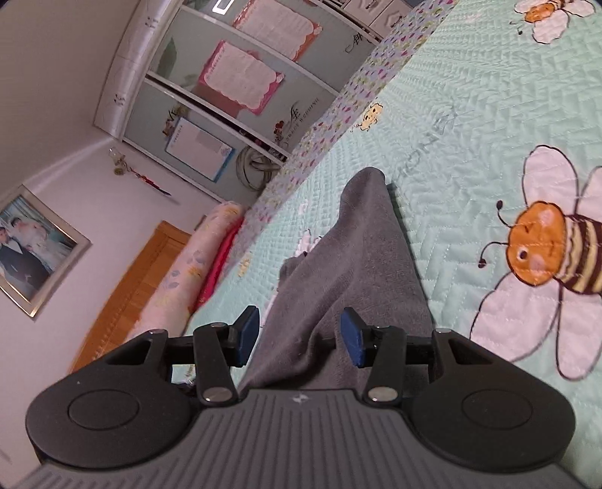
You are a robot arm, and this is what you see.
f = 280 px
Input: How far off is the spot at pixel x=120, y=280 from whoever took this picture (m)?
Output: About 1.48 metres
Input: What's the depth to the spot at pixel x=363, y=192 (m)?
Output: About 0.32 metres
Input: In this picture, how far from the camera is the spot at pixel x=137, y=235 (m)?
Output: About 1.93 metres
